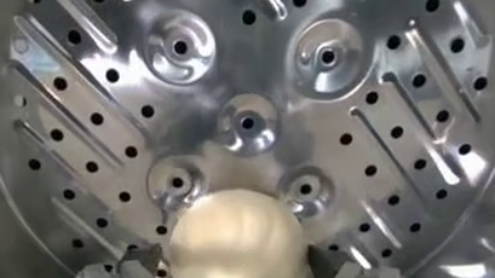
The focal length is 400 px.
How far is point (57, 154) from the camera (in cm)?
21.5
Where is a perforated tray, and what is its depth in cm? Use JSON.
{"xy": [236, 69], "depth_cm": 19.7}
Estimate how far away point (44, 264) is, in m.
0.234
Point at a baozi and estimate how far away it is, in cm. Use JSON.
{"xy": [232, 242], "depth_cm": 22.6}
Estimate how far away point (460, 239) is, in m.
0.226
